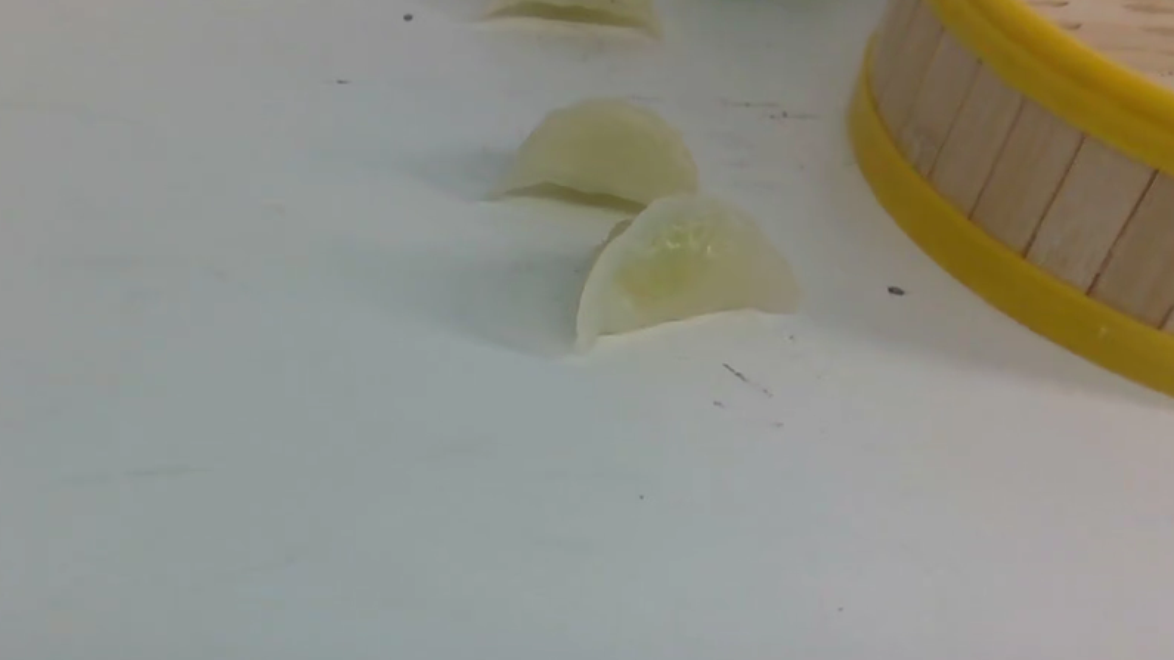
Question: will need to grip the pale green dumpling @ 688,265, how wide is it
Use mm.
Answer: 31 millimetres

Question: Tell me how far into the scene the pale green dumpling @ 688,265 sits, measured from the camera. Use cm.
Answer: 34.7 centimetres

